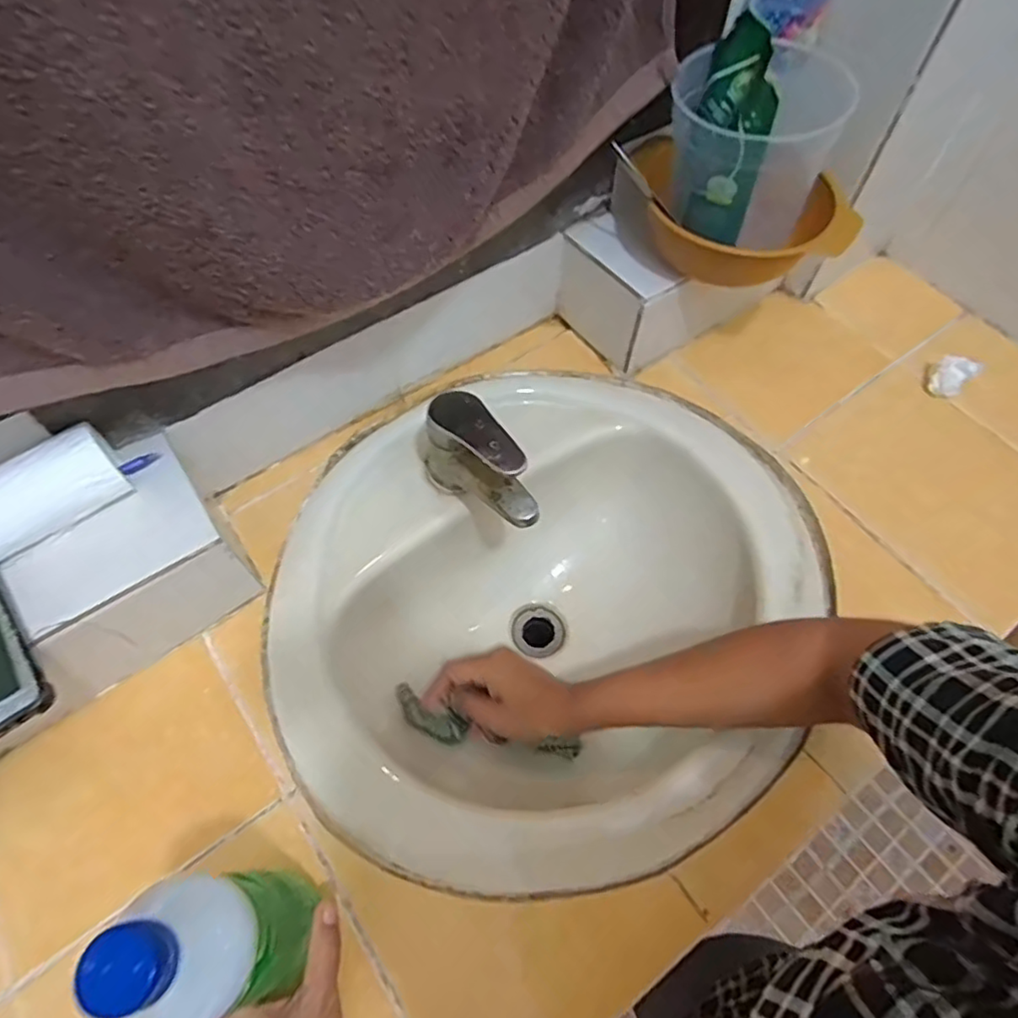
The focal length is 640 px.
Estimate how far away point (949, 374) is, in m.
0.653
